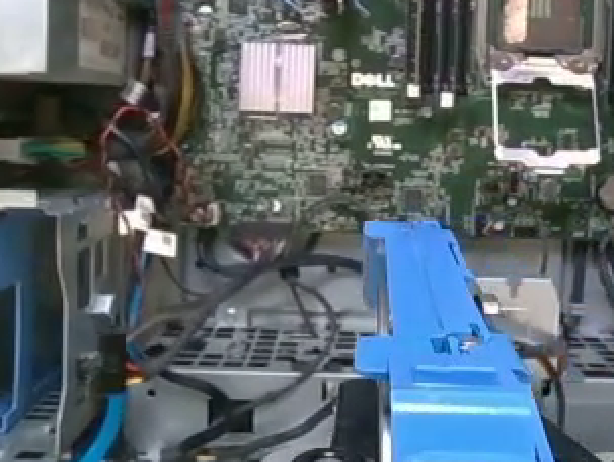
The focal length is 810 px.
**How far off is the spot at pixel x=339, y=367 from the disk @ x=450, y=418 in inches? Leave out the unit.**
12.6

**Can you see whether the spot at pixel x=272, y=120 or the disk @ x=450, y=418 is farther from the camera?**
spot at pixel x=272, y=120

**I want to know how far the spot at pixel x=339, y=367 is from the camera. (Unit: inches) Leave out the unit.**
17.2

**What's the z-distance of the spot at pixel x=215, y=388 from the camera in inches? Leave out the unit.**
16.7

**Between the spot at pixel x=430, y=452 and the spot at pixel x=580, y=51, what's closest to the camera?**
spot at pixel x=430, y=452

